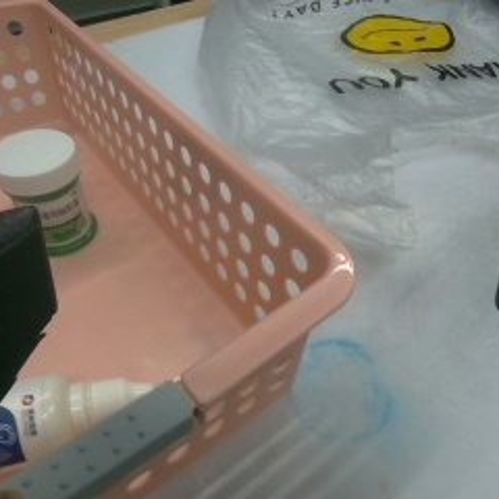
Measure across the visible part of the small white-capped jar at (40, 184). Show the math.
Physical size ≈ 6.4 cm
Edges: (26, 132), (59, 254)
Size in the image = √((59 − 26)² + (254 − 132)²) = 126 px
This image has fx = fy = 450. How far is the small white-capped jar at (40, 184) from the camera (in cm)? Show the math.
Depth = focal length × physical size ÷ size in the image = 450 × 6.4 ÷ 126 = 22.9 cm
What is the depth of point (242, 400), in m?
0.16
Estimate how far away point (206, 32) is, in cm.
45.1
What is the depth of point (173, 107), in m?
0.20
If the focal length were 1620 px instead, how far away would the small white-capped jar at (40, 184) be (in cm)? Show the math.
Depth = focal length × physical size ÷ size in the image = 1620 × 6.4 ÷ 126 = 82.3 cm
